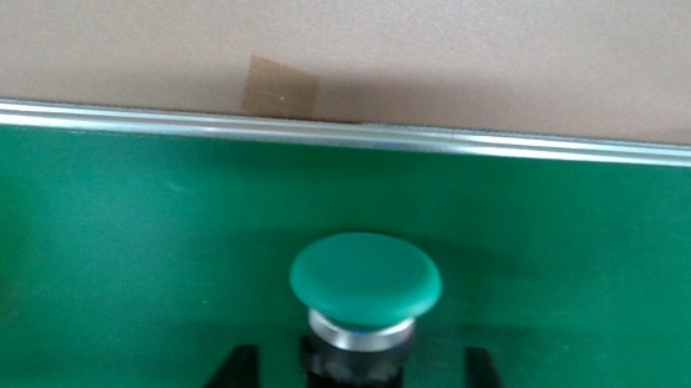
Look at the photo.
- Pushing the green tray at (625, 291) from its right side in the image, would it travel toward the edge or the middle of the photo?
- the middle
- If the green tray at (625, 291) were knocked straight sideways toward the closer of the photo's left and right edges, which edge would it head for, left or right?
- right
